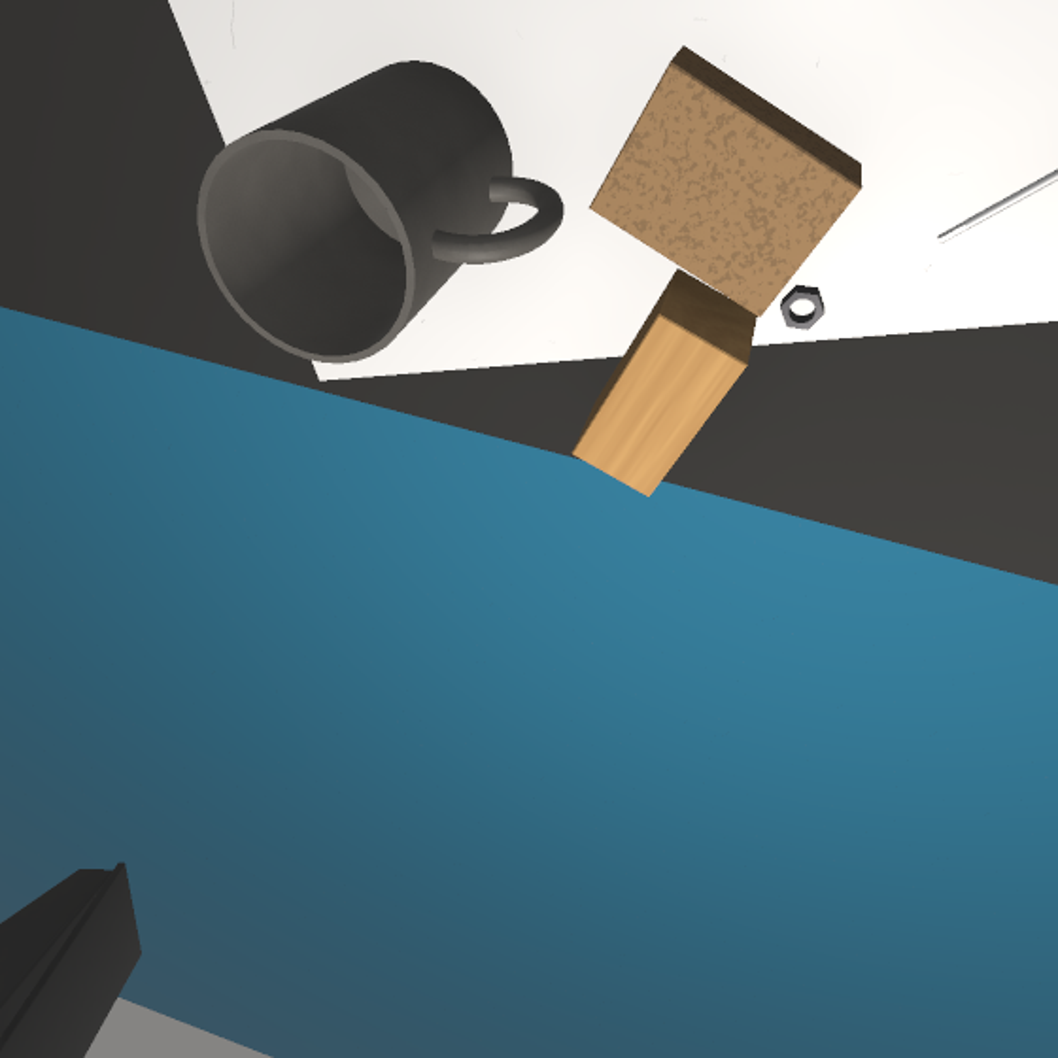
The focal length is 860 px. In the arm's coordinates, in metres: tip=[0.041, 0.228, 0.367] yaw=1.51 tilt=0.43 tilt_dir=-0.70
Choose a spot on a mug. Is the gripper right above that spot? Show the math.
Mug: at (333, 231)
Where the gripper would land: (794, 110)
Error right in the image ≈ -0.186 m
Error up in the image ≈ -0.053 m
Image right, in the arm's axes = (cos(yaw), sin(yaw)) = (cos(1.51), sin(1.51)) = (0.061, 0.998)
Image up, in the arm's axes = (-sin(yaw), cos(yaw)) = (-0.998, 0.061)
Move = error right × image right + error up × image up = -0.186 × (0.061, 0.998) + (-0.053) × (-0.998, 0.061) = (0.042, -0.189) m
New position = tip + move = (0.041, 0.228) + (0.042, -0.189) = (0.083, 0.039) m
Length of the move = √(0.042² + (-0.189)²) = 0.194 m
Lined up (within 0.02 m)? 0.194 ≥ 0.02, so no
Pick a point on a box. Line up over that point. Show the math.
Box: at (726, 184)
Where the gripper would land: (794, 110)
Error right in the image ≈ -0.019 m
Error up in the image ≈ -0.019 m
Image right, in the arm's axes = (cos(yaw), sin(yaw)) = (cos(1.51), sin(1.51)) = (0.061, 0.998)
Image up, in the arm's axes = (-sin(yaw), cos(yaw)) = (-0.998, 0.061)
Move = error right × image right + error up × image up = -0.019 × (0.061, 0.998) + (-0.019) × (-0.998, 0.061) = (0.018, -0.020) m
New position = tip + move = (0.041, 0.228) + (0.018, -0.020) = (0.059, 0.208) m
Length of the move = √(0.018² + (-0.020)²) = 0.027 m
Already lined up (within 0.02 m)? 0.027 ≥ 0.02, so no
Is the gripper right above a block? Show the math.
Block: at (667, 382)
Where the gripper would land: (794, 110)
Error right in the image ≈ -0.031 m
Error up in the image ≈ -0.096 m
Image right, in the arm's axes = (cos(yaw), sin(yaw)) = (cos(1.51), sin(1.51)) = (0.061, 0.998)
Image up, in the arm's axes = (-sin(yaw), cos(yaw)) = (-0.998, 0.061)
Move = error right × image right + error up × image up = -0.031 × (0.061, 0.998) + (-0.096) × (-0.998, 0.061) = (0.094, -0.037) m
New position = tip + move = (0.041, 0.228) + (0.094, -0.037) = (0.135, 0.191) m
Length of the move = √(0.094² + (-0.037)²) = 0.101 m
Lined up (within 0.02 m)? 0.101 ≥ 0.02, so no
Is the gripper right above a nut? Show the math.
Nut: at (807, 295)
Where the gripper would land: (794, 110)
Error right in the image ≈ 0.019 m
Error up in the image ≈ -0.069 m
Image right, in the arm's axes = (cos(yaw), sin(yaw)) = (cos(1.51), sin(1.51)) = (0.061, 0.998)
Image up, in the arm's axes = (-sin(yaw), cos(yaw)) = (-0.998, 0.061)
Move = error right × image right + error up × image up = 0.019 × (0.061, 0.998) + (-0.069) × (-0.998, 0.061) = (0.070, 0.015) m
New position = tip + move = (0.041, 0.228) + (0.070, 0.015) = (0.111, 0.243) m
Length of the move = √(0.070² + 0.015²) = 0.072 m
Lined up (within 0.02 m)? 0.072 ≥ 0.02, so no
